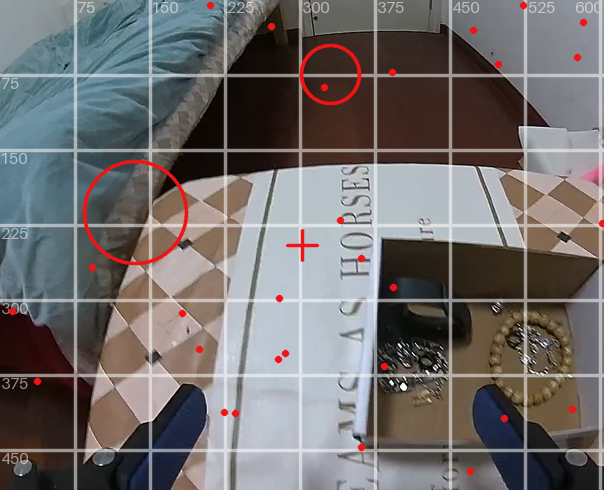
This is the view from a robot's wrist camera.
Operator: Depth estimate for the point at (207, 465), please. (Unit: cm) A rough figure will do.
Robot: 19
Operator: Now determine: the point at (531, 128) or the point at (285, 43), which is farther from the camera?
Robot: point at (285, 43)
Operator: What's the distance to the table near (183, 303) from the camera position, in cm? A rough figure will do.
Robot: 28
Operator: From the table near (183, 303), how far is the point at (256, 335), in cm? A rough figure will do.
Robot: 8
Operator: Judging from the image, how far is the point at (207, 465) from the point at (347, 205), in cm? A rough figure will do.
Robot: 26
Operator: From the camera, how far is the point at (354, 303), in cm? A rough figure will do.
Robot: 26
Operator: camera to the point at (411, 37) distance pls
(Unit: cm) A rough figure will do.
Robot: 180
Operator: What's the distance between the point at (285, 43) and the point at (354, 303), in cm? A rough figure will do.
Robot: 216
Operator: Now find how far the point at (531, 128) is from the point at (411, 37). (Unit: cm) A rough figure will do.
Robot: 147
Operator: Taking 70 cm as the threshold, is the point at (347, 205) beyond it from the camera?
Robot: No
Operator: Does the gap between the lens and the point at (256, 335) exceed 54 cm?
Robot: No
